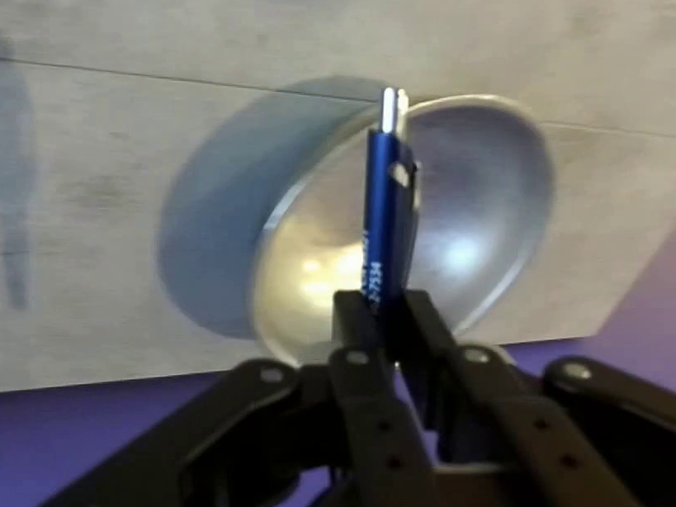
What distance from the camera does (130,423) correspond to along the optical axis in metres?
0.42

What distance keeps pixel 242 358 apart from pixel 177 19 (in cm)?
25.8

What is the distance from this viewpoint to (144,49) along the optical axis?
0.957 ft

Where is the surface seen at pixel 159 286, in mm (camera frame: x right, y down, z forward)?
(-116, 21, 383)

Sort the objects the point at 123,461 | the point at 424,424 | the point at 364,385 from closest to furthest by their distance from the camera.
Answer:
1. the point at 123,461
2. the point at 364,385
3. the point at 424,424

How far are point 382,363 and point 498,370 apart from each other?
0.90 inches

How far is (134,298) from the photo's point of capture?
379mm

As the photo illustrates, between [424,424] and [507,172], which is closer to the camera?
[424,424]

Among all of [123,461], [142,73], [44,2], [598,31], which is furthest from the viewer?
[598,31]

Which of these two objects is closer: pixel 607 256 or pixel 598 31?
pixel 598 31

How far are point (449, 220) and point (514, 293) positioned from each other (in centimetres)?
16.1

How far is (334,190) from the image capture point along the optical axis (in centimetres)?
38.9

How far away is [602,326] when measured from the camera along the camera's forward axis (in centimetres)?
65.2

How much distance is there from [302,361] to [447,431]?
244mm

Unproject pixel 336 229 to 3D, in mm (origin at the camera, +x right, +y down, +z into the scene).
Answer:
(-2, -16, 409)

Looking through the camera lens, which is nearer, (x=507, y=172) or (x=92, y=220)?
(x=92, y=220)

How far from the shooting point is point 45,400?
0.40 metres

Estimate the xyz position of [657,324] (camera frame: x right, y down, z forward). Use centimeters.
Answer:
(33.0, 7.5, 67.2)

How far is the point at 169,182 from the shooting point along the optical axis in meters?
0.34

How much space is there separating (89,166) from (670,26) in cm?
38.8

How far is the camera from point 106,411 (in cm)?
41.5

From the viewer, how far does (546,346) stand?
24.57 inches

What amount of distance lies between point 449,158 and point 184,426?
32.1 cm
